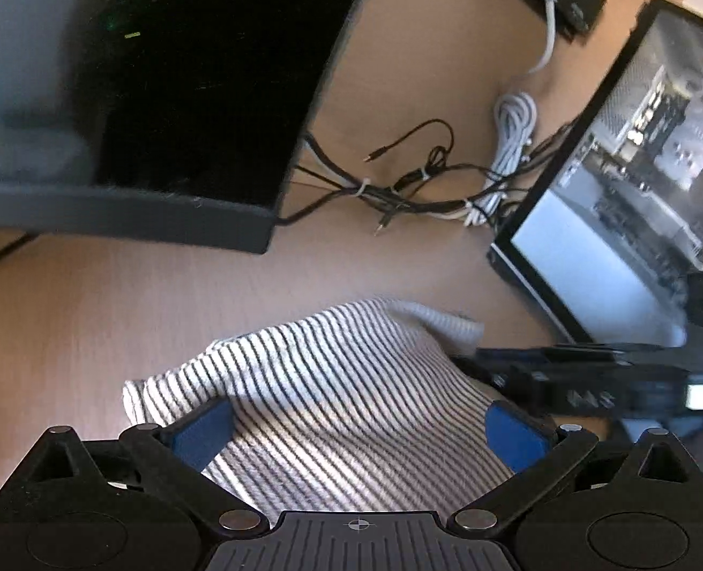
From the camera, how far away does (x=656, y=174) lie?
0.305 m

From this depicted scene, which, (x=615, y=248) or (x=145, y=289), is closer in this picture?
(x=145, y=289)

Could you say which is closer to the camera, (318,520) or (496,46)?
(318,520)

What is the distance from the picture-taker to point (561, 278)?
0.403 m

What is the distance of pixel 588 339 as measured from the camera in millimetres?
365

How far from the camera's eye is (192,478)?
69 millimetres

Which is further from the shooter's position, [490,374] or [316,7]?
[490,374]

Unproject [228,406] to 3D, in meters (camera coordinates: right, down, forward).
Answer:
(-0.044, 0.042, 0.132)

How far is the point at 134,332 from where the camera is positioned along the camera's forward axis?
193 millimetres

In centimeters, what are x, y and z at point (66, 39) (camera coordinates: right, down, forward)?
(-8.6, -7.5, 7.9)

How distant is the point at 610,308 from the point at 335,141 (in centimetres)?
32.6

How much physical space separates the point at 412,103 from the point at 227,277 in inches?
10.24

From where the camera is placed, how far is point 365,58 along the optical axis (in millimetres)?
324

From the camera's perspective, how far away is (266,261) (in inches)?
11.31

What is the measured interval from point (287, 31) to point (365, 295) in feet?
0.736

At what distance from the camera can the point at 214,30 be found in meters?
0.095

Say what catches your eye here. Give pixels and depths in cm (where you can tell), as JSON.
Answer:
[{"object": "dark curved monitor", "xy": [169, 87], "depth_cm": 10.0}, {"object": "garment", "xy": [335, 382]}, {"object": "glass-sided computer case", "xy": [667, 167]}]
